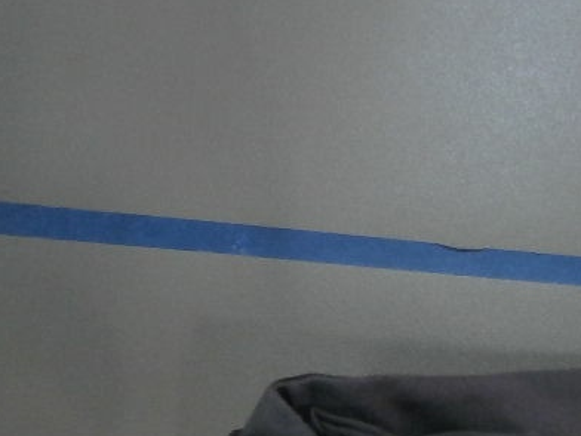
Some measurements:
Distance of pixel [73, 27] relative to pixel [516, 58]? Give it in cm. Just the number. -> 15.4
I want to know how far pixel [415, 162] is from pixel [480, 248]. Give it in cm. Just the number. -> 3.6
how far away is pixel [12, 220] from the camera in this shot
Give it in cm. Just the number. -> 21.8
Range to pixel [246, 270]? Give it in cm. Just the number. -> 21.6
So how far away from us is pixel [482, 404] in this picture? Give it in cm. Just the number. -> 20.1
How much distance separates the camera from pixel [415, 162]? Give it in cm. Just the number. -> 23.1
